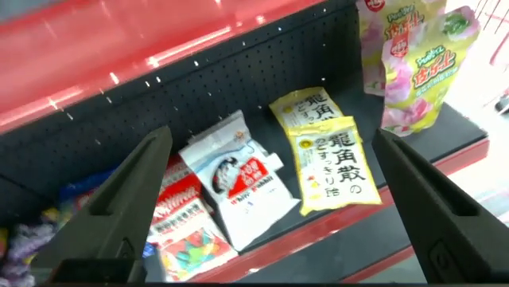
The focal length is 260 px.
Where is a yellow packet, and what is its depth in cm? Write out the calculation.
Location: (336, 182)
Opposite edges: (296, 170), (365, 159)
Size in the image = sqrt((365 - 296)^2 + (170 - 159)^2) = 70 px
Physical size ≈ 12.3 cm
Distance = focal length * physical size / size in the image = 260 * 12.3 / 70 = 45.7 cm
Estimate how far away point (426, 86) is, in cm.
44.0
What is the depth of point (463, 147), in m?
0.48
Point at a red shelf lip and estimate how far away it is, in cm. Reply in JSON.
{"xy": [83, 45], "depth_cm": 12.0}
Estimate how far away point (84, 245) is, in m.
0.07
